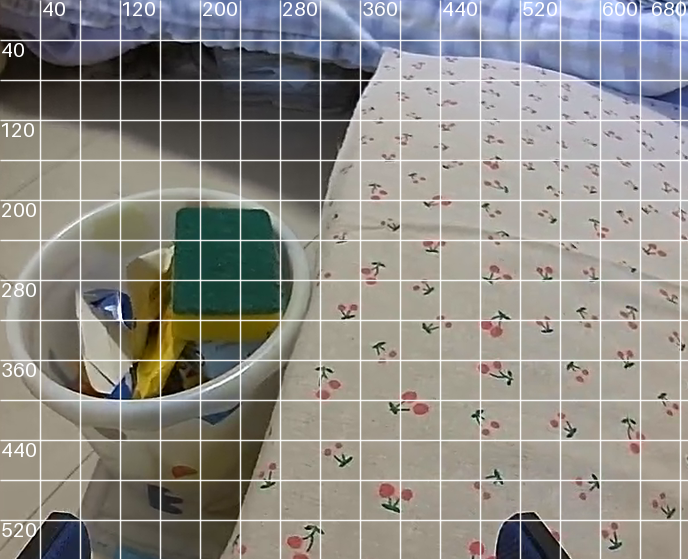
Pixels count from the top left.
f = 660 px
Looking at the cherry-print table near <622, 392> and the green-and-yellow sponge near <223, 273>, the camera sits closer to the cherry-print table.
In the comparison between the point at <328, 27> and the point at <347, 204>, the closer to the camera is the point at <347, 204>.
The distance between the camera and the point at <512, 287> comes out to 11.2 inches.
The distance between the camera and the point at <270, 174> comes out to 36.1 inches.
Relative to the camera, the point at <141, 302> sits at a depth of 12.7 inches.
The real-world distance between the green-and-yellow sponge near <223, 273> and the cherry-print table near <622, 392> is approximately 8.5 inches.
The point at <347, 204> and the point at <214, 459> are 7.1 inches apart.
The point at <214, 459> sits 11.9 inches from the camera.
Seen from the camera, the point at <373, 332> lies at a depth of 10.6 inches.
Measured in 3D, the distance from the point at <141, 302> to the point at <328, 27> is 20.0 inches.
